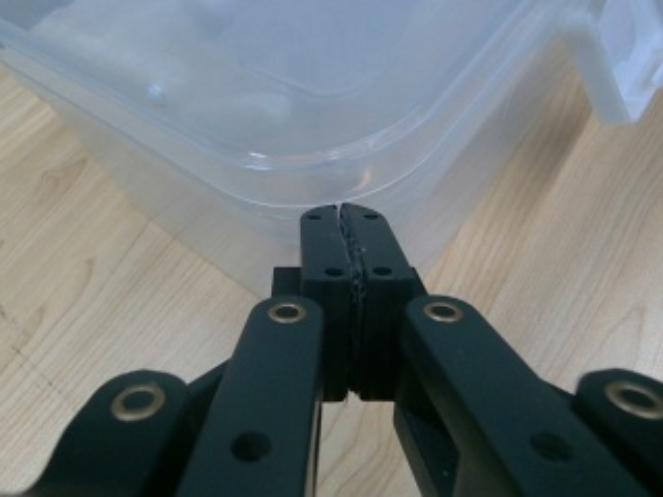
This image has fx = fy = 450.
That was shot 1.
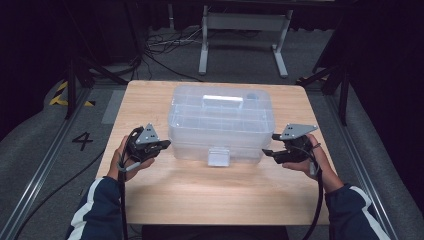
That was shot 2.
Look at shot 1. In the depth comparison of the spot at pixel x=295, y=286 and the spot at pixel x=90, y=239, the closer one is the spot at pixel x=295, y=286.
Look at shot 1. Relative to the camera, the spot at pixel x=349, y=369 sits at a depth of 92 mm.
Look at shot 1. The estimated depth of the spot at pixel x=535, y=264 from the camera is 204 mm.
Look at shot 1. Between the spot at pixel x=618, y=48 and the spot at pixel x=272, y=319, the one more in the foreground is the spot at pixel x=272, y=319.
